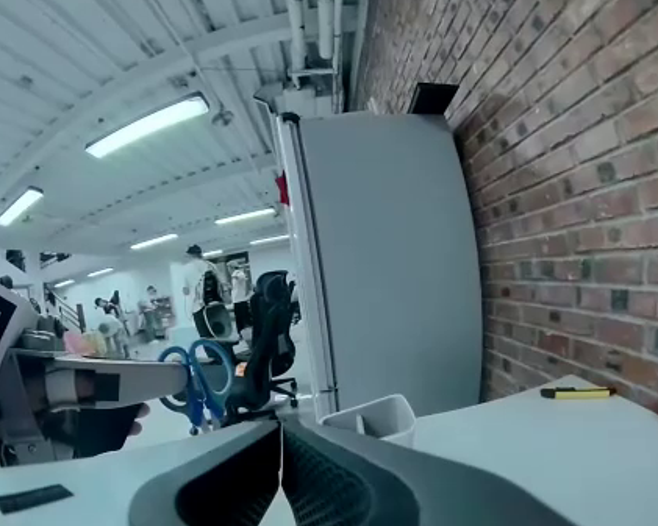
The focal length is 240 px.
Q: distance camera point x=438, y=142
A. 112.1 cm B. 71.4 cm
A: B
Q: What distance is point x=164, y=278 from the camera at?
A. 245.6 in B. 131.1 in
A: B
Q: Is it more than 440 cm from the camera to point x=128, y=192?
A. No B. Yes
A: A
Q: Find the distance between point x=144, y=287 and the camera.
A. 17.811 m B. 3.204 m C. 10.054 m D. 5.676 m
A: B
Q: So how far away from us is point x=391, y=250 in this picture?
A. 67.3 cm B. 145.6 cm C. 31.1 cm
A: A
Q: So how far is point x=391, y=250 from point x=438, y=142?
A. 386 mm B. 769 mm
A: A
